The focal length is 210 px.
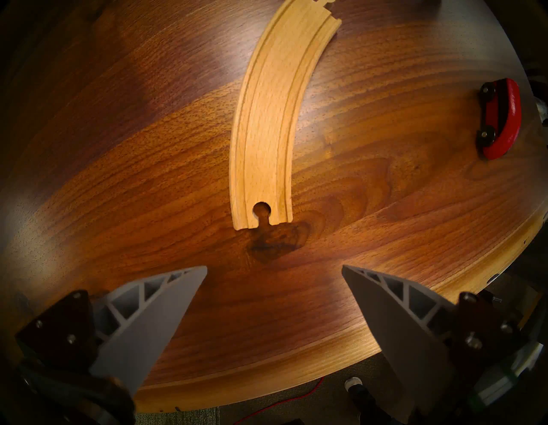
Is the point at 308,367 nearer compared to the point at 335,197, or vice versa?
the point at 335,197

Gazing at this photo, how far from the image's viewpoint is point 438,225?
15.9cm

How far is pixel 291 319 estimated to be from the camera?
166 millimetres

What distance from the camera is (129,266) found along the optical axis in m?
0.15

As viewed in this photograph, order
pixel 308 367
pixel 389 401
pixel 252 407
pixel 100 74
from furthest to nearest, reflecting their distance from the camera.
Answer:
pixel 389 401, pixel 252 407, pixel 308 367, pixel 100 74

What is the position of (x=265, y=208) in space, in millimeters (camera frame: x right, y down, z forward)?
(-5, -3, 147)

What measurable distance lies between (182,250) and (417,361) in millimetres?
149

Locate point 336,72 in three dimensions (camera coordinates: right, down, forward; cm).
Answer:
(4.4, -9.9, 13.4)

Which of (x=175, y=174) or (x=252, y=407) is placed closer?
(x=175, y=174)

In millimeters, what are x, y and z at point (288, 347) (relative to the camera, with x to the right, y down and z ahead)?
(13, 116, 171)

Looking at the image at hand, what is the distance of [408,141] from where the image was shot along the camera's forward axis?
145mm

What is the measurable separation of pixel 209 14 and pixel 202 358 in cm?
27.5

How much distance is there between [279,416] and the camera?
1.04 m

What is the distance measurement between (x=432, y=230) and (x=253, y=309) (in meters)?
0.16

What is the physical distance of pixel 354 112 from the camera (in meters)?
0.14

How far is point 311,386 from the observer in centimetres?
101.8

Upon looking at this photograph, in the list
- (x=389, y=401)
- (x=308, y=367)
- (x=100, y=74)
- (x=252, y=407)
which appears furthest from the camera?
(x=389, y=401)

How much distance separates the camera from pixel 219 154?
0.460ft

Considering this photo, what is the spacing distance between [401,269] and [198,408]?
24.6 centimetres

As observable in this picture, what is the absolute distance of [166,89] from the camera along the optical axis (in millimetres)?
130

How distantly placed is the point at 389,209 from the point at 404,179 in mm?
26

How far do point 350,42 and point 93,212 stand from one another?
0.753 ft

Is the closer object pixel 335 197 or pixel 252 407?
pixel 335 197
